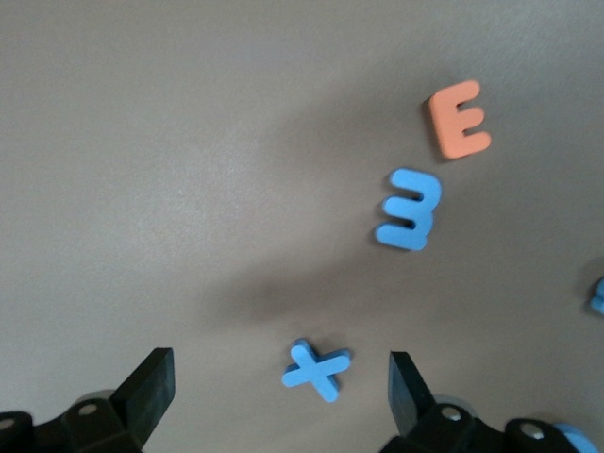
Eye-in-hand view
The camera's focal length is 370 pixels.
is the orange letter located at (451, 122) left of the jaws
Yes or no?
No
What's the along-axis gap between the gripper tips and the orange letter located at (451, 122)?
~1.2 cm
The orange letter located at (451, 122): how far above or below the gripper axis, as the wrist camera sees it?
Up by 11.1 cm
